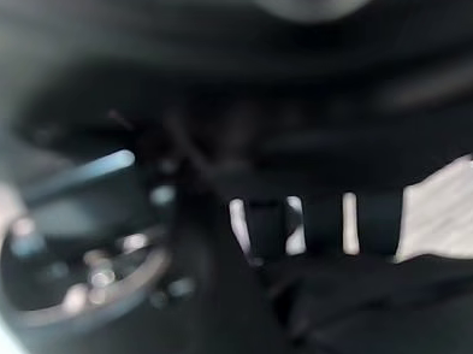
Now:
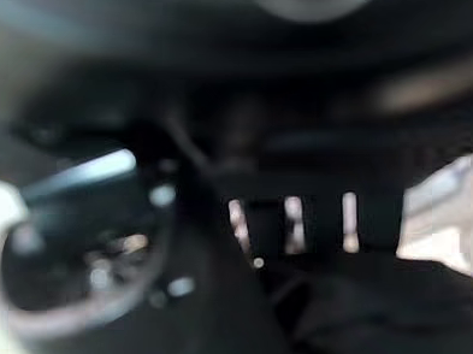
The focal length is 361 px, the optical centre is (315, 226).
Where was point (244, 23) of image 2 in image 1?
on the gripper
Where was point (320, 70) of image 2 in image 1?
on the gripper
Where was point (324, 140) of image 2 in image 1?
on the gripper
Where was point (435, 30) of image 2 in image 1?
on the gripper
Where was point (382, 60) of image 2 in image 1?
on the gripper
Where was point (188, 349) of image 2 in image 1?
on the gripper
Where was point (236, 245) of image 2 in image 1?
on the gripper
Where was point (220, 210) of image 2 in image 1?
on the gripper
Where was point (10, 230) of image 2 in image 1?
on the gripper
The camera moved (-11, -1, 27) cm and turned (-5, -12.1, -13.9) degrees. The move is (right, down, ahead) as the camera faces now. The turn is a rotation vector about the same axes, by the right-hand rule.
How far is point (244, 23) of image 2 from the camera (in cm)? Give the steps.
Same point in image 1: it moves with the camera, so can't triangulate
Depth by eye ≈ 4.4 cm
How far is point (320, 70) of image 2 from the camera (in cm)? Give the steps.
Same point in image 1: it moves with the camera, so can't triangulate
Depth by eye ≈ 5.0 cm
